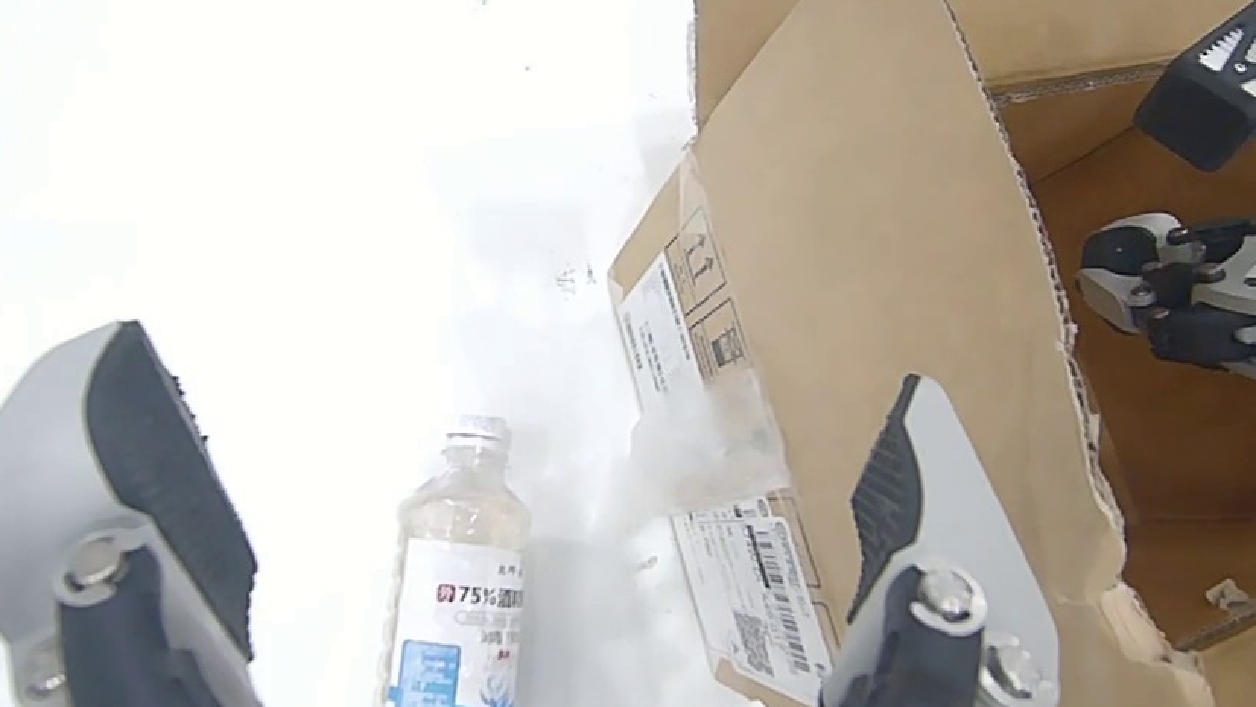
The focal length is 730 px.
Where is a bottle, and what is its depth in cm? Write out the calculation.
Location: (444, 706)
Edges: (389, 603), (519, 618)
Apparent size = sqrt((519 - 389)^2 + (618 - 603)^2) = 131 px
Physical size ≈ 5.9 cm
Distance = focal length * physical size / apparent size = 730 * 5.9 / 131 = 32.9 cm
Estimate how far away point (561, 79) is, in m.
0.459
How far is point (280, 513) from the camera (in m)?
0.372
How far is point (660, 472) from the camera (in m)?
0.382
